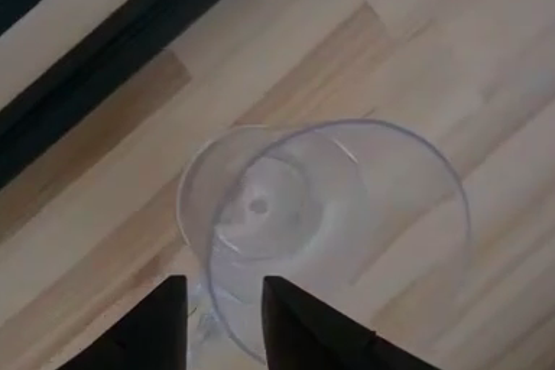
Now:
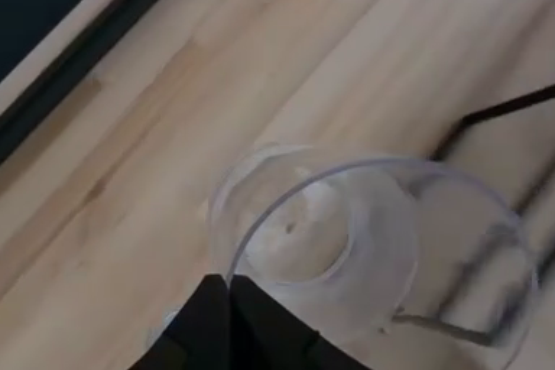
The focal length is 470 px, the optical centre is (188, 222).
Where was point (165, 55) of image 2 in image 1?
[309, 34]
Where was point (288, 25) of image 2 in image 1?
[538, 6]
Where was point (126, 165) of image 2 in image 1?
[204, 232]
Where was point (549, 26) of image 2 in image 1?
out of view
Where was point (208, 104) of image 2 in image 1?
[367, 139]
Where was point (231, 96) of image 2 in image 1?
[409, 128]
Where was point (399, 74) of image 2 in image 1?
out of view
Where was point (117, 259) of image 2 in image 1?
out of view
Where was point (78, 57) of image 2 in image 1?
[150, 21]
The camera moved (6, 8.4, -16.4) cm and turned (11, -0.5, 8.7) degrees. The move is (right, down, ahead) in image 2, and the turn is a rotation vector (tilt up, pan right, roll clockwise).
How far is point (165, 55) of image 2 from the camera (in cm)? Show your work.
Match in image 1: (309, 34)
Lens distortion: small
Without the rotation = (309, 34) rotated by (-11, 0.5, -8.7) degrees = (285, 117)
Parallax in x = 285 - 165 = 120 px
Pixels from centre = 285 - 188 = 97 px
Depth = (focal length * move right - pixels from centre * move ahead) / parallax = (470 * 6 - 97 * (-16.4)) / 120 = (2820 - (-1590.8)) / 120 = 4410.8 / 120 = 36.8 cm
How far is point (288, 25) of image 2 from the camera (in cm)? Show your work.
Match in image 1: (538, 6)
Lens distortion: small
Without the rotation = (538, 6) rotated by (-11, 0.5, -8.7) degrees = (490, 60)
Parallax in x = 490 - 288 = 202 px
Pixels from centre = 490 - 188 = 302 px
Depth = (focal length * move right - pixels from centre * move ahead) / parallax = (470 * 6 - 302 * (-16.4)) / 202 = (2820 - (-4952.8)) / 202 = 7772.8 / 202 = 38.5 cm
